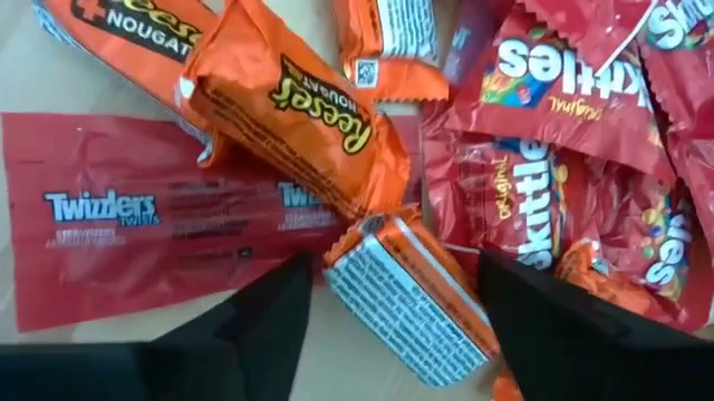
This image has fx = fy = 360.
What distance is there between point (125, 56) and point (45, 333)?
1. 2.9 in
2. 0.7 in
3. 0.3 in
4. 1.4 in
-> 1
Range to point (686, 209)?
1. 7.3 in
2. 5.2 in
3. 10.5 in
-> 2
the depth at point (455, 167)?
1. 4.5 in
2. 2.5 in
-> 1
